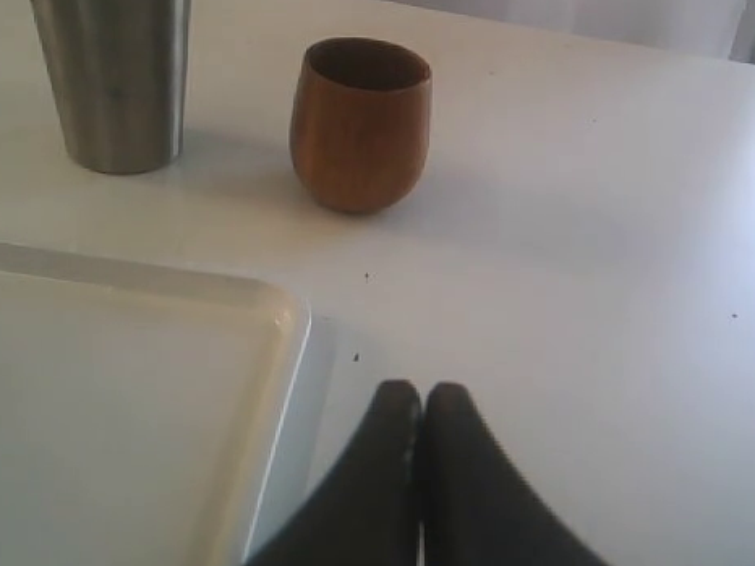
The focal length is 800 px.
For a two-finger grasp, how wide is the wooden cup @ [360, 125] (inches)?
2.8 inches
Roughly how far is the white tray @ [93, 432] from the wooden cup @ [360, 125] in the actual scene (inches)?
7.3 inches
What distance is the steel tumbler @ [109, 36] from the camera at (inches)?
15.0 inches
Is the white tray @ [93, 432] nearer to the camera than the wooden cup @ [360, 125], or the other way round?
the white tray
